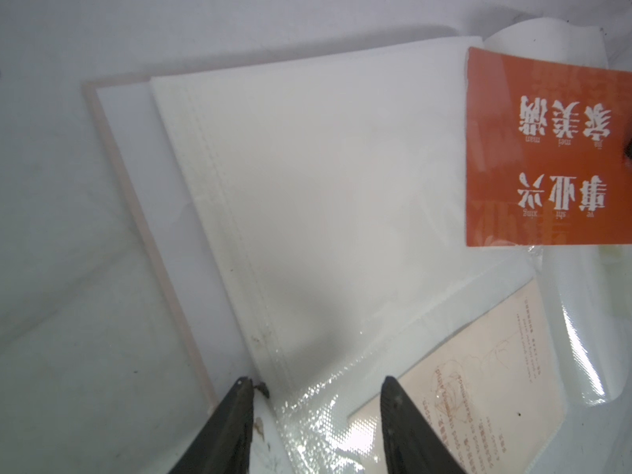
For this photo, is the surface at (595,222) or the surface at (437,390) closer to the camera?
Answer:
the surface at (437,390)
Which sits closer to the camera, the surface at (367,318) or the surface at (69,121), in this frame?
Answer:
the surface at (69,121)
Compute the depth of the surface at (620,445) in camera coordinates.
Answer:
roughly 24.4 cm
What distance is the surface at (3,307) from the camera at?
Answer:
roughly 6.8 cm
does the surface at (110,83) sit further than 20 cm away from the lens
Return a boolean.
Answer:
false
